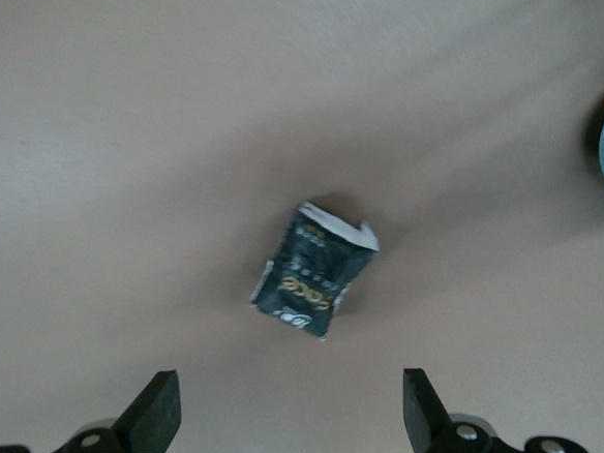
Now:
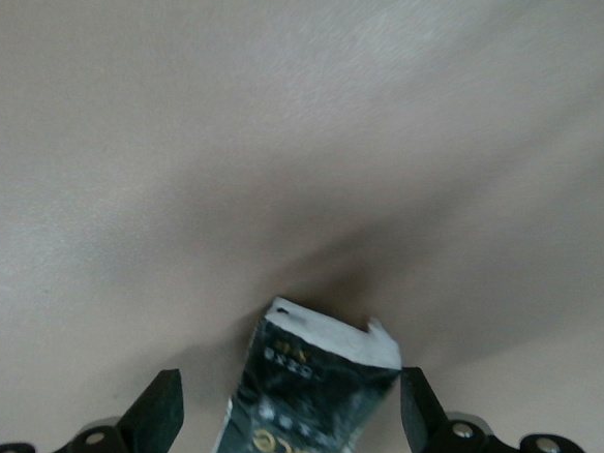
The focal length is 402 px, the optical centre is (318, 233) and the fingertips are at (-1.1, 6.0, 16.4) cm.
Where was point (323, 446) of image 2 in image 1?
[326, 288]
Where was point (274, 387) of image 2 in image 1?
[301, 251]
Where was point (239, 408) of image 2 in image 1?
[277, 264]
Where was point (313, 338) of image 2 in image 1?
[327, 226]
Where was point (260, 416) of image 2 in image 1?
[290, 268]
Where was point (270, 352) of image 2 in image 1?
[301, 230]
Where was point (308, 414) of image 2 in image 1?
[321, 268]
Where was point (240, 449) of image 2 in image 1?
[275, 288]
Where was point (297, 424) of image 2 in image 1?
[312, 274]
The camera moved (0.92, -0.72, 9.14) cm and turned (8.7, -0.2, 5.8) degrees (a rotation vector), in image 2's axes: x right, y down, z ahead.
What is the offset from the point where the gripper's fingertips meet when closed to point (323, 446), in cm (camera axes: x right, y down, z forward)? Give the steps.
Match in image 1: (326, 288)
Lens distortion: small
Corrected for the turn = (326, 288) rotated by (-8.7, 0.2, -5.8) degrees = (337, 351)
Shift in y = 351 - 446 = -95 px
Pixels from centre = 351 - 233 = 118 px
Depth = (focal length * move down - pixels from centre * move ahead) / shift = (402 * (-0.72) - 118 * 9.14) / (-95) = (-289.44 - 1078.52) / (-95) = -1367.96 / (-95) = 14.4 cm
Right of the camera = (x - centre x) * depth / focal length = (323 - 318) * 14.4 / 402 = 0.2 cm
Down from the camera = (y - centre y) * depth / focal length = (446 - 233) * 14.4 / 402 = 7.6 cm
From the fingertips = (right, down, depth) - fingertips = (0.2, 7.6, 14.4) - (-1.1, 6.0, 16.4) = (1.3, 1.6, -2.0) cm
Between the fingers? maybe
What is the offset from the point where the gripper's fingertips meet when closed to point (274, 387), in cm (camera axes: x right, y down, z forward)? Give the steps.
Match in image 1: (301, 251)
Lens distortion: small
Corrected for the turn = (301, 251) rotated by (-8.7, 0.2, -5.8) degrees = (307, 315)
Shift in y = 315 - 387 = -72 px
Pixels from centre = 315 - 233 = 82 px
Depth = (focal length * move down - pixels from centre * move ahead) / shift = (402 * (-0.72) - 82 * 9.14) / (-72) = (-289.44 - 749.48) / (-72) = -1038.92 / (-72) = 14.4 cm
Right of the camera = (x - centre x) * depth / focal length = (274 - 318) * 14.4 / 402 = -1.6 cm
Down from the camera = (y - centre y) * depth / focal length = (387 - 233) * 14.4 / 402 = 5.5 cm
From the fingertips = (right, down, depth) - fingertips = (-1.6, 5.5, 14.4) - (-1.1, 6.0, 16.4) = (-0.5, -0.5, -2.0) cm
Between the fingers? yes
